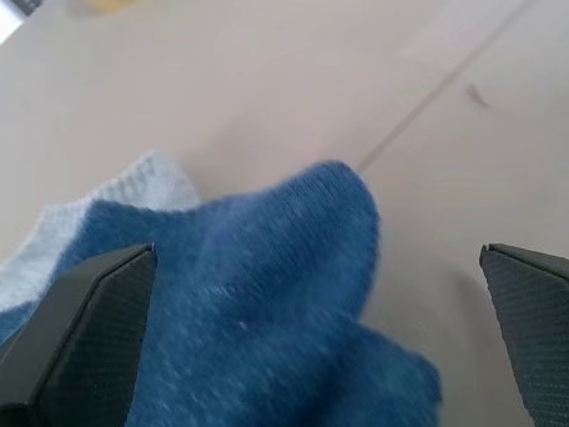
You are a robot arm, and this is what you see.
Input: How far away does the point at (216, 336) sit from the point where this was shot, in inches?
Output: The camera is 4.1 inches from the point at (216, 336).
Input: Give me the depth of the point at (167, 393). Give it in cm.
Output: Its depth is about 10.0 centimeters.
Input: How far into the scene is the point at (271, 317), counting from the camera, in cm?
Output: Looks like 10.3 centimeters.
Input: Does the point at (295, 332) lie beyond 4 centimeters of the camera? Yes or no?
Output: Yes.
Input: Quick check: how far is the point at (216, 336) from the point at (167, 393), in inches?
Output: I get 0.6 inches.
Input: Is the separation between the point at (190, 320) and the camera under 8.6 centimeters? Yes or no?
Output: No.
